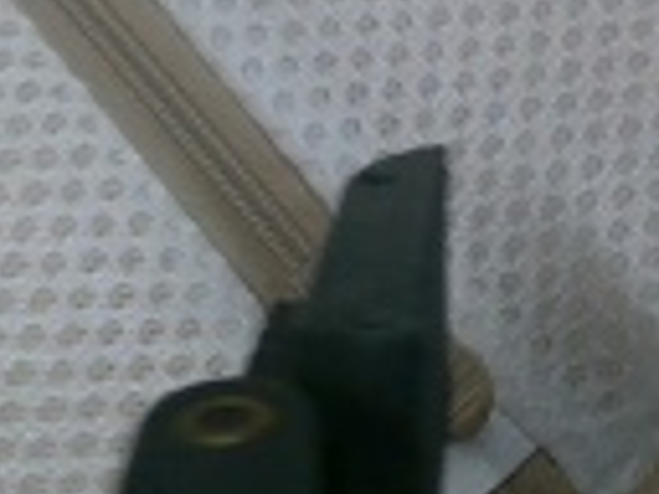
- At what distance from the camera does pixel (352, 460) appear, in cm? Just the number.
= 7.4
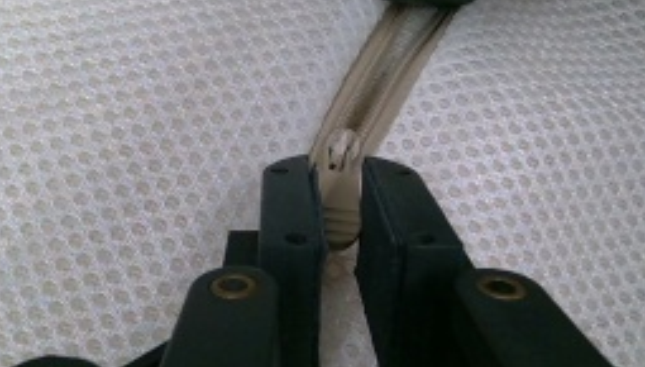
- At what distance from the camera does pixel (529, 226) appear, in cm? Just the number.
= 12.6
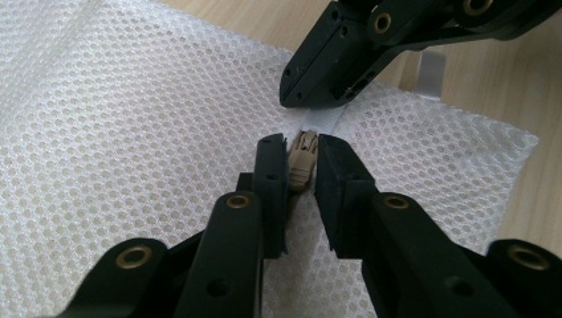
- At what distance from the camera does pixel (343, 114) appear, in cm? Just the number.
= 12.2
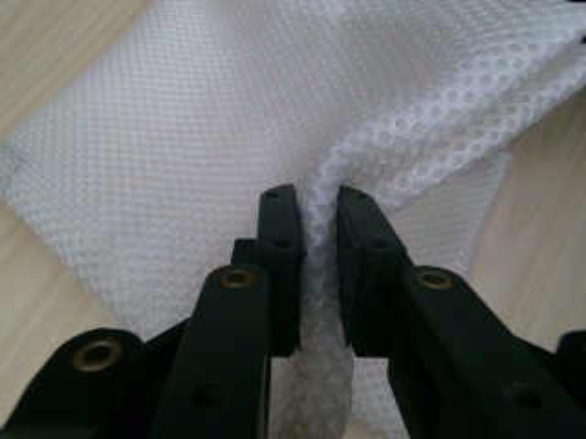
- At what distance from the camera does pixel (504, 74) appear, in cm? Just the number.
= 11.1
